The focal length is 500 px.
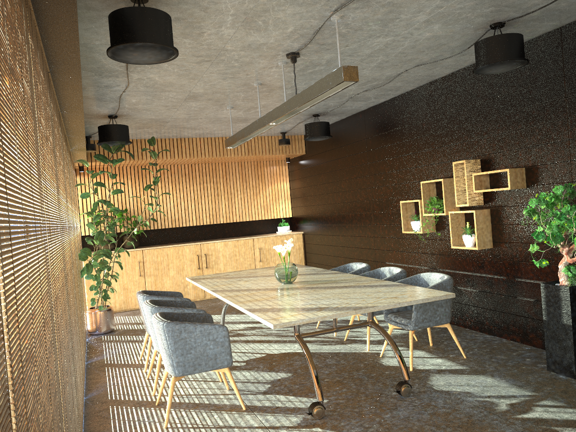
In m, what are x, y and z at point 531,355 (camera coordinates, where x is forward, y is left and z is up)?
(5.54, -2.71, -1.55)

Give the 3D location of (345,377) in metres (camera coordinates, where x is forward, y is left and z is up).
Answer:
(5.33, -0.61, -1.72)

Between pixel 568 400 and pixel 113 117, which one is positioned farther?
pixel 113 117

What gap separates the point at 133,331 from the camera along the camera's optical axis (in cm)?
840

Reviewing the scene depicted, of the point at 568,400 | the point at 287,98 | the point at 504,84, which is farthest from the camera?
the point at 287,98

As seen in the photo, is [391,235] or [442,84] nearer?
[442,84]

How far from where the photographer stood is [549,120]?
5.38 metres

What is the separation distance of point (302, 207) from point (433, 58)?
6.20 metres

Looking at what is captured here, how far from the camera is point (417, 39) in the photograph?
5196mm

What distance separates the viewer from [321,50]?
5.33 meters

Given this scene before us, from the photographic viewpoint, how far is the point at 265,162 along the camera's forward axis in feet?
40.1

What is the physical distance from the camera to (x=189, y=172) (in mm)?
11525

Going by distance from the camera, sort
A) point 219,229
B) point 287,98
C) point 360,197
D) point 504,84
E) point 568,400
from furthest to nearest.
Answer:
point 219,229, point 360,197, point 287,98, point 504,84, point 568,400

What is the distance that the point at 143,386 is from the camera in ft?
18.2

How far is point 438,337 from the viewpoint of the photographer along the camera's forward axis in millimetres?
6556

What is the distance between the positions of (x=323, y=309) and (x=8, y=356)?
11.0 feet

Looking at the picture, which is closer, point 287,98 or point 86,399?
point 86,399

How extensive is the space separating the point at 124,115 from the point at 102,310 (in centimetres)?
325

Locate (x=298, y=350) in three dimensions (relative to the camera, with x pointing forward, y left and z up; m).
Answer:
(6.49, -0.14, -1.75)

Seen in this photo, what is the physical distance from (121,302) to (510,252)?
25.1ft

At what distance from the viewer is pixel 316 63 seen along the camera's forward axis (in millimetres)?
5793

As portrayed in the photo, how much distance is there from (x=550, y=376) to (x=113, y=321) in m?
6.63

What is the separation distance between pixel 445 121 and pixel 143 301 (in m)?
4.68
